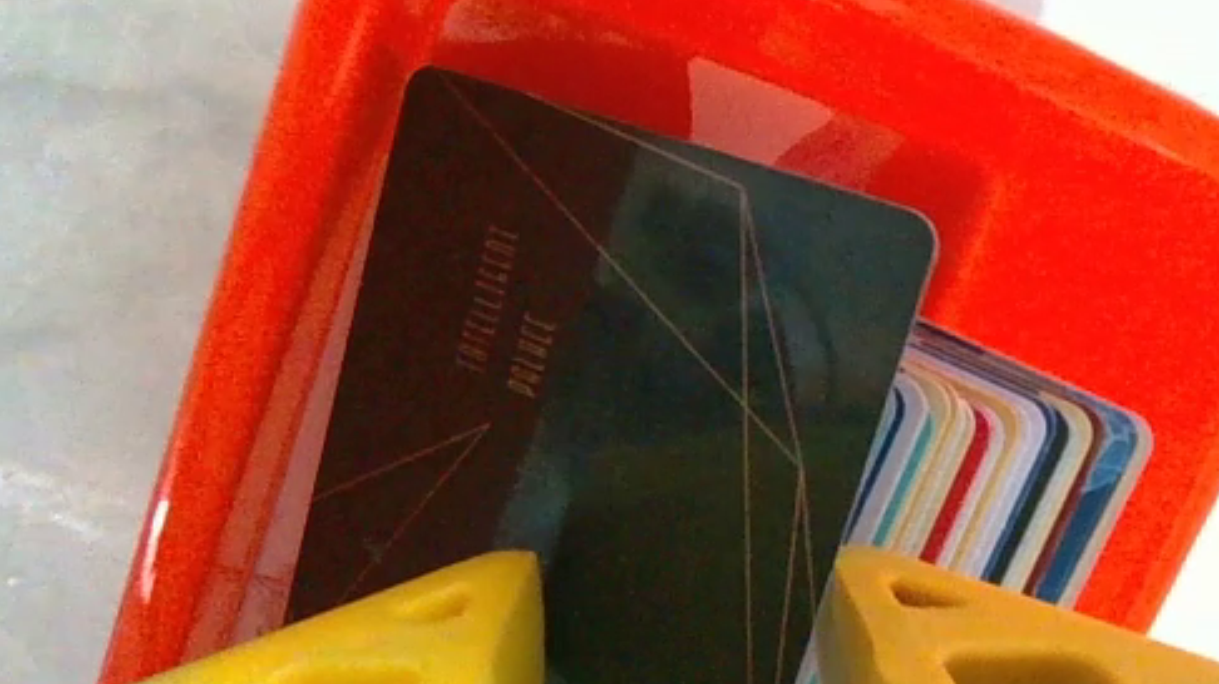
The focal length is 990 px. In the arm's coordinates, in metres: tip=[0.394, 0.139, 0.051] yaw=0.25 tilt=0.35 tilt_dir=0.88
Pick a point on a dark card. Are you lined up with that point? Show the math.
Dark card: pixel (628, 342)
Going straight down, the gripper lands at: (679, 605)
Offset right in the image ≈ -0.004 m
Offset up in the image ≈ 0.028 m
Image right, in the arm's axes = (cos(yaw), sin(yaw)) = (cos(0.25), sin(0.25)) = (0.969, 0.247)
Image up, in the arm's axes = (-sin(yaw), cos(yaw)) = (-0.247, 0.969)
Move = offset right × image right + offset up × image up = -0.004 × (0.969, 0.247) + 0.028 × (-0.247, 0.969) = (-0.011, 0.026) m
Goal = tip + move = (0.394, 0.139) + (-0.011, 0.026) = (0.383, 0.165) m
Length of the move = √((-0.011)² + 0.026²) = 0.028 m
Lined up (within 0.02 m)? 0.028 ≥ 0.02, so no
